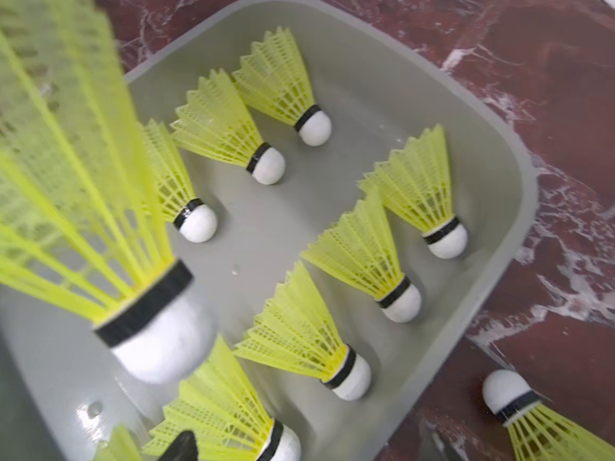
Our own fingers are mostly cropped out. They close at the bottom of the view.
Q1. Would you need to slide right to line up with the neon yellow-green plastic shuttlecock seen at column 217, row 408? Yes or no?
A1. No

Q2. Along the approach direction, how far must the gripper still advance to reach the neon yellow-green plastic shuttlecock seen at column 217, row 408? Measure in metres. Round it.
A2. 0.07 m

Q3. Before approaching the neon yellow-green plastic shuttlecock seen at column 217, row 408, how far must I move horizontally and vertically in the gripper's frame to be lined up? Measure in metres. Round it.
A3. Left by 0.05 m; down by 0.06 m

